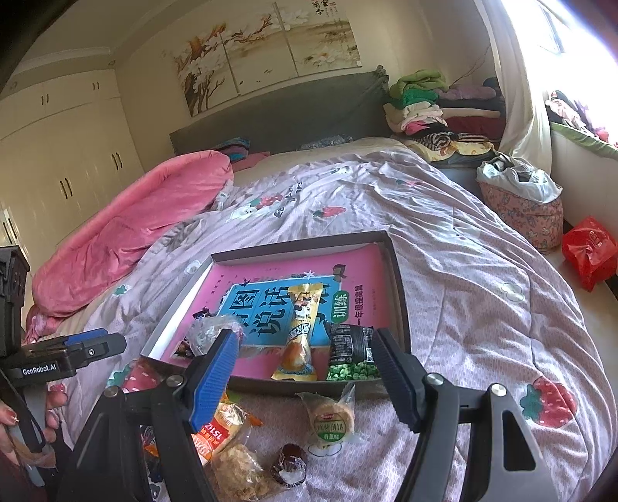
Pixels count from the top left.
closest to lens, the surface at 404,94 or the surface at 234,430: surface at 234,430
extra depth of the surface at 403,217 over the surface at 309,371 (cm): 22.4
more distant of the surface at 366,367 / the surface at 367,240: surface at 367,240
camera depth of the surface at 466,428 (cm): 12.3
